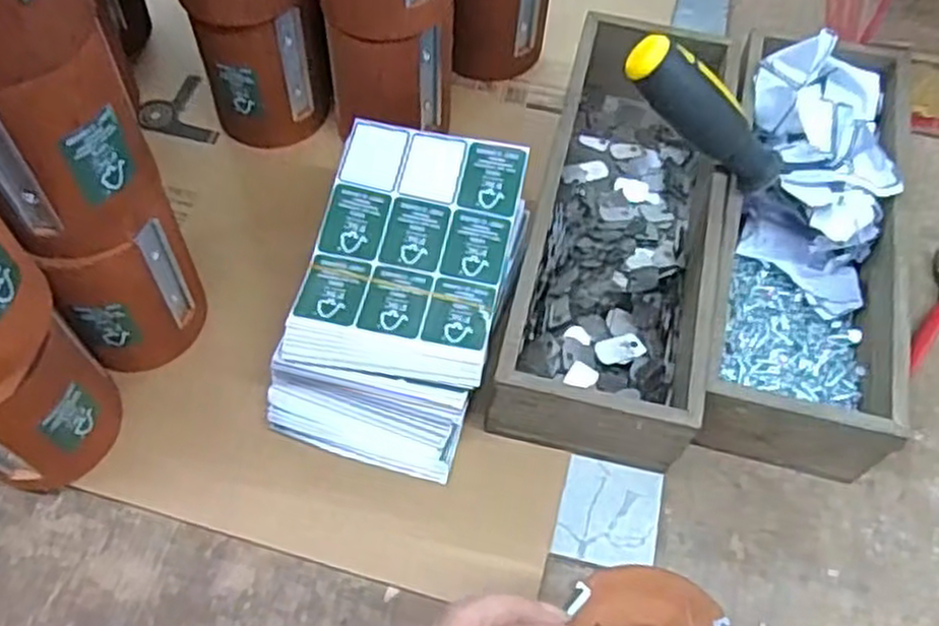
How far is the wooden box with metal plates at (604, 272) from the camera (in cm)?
47.2
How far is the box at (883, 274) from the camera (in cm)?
46.6
